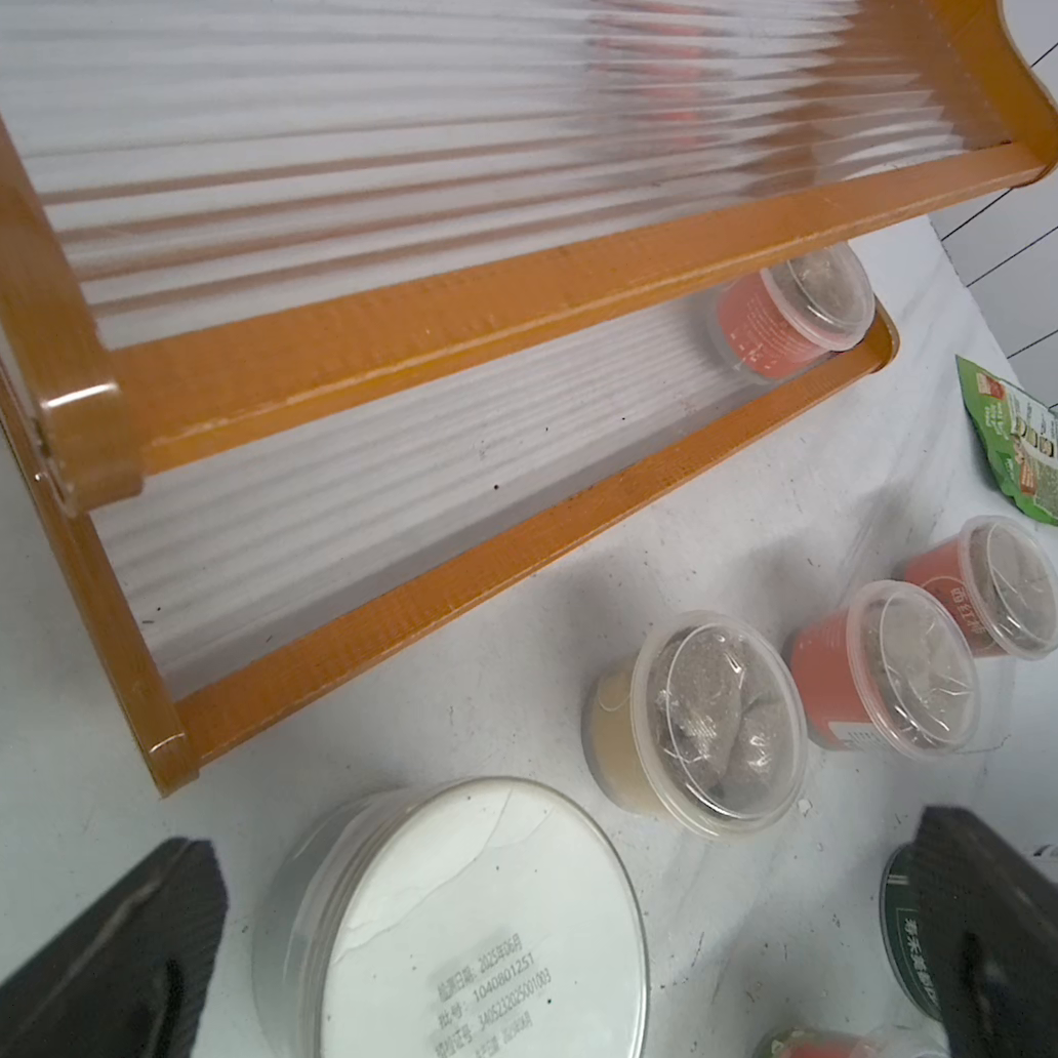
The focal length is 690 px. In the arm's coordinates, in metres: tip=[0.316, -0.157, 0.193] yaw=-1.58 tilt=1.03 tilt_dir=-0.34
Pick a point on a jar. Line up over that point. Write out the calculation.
Jar: pixel (468, 936)
Where the gripper would land: (354, 854)
Offset right in the image ≈ 0.027 m
Offset up in the image ≈ -0.016 m
Image right, in the arm's axes = (cos(yaw), sin(yaw)) = (cos(-1.58), sin(-1.58)) = (-0.009, -1.000)
Image up, in the arm's axes = (-sin(yaw), cos(yaw)) = (1.000, -0.009)
Move = offset right * image right + offset up * image up = 0.027 * (-0.009, -1.000) + (-0.016) * (1.000, -0.009) = (-0.016, -0.027) m
Goal = tip + move = (0.316, -0.157) + (-0.016, -0.027) = (0.300, -0.184) m
Length of the move = sqrt((-0.016)^2 + (-0.027)^2) = 0.031 m
Lined up before moving (within 0.02 m)? 0.031 >= 0.02, so no
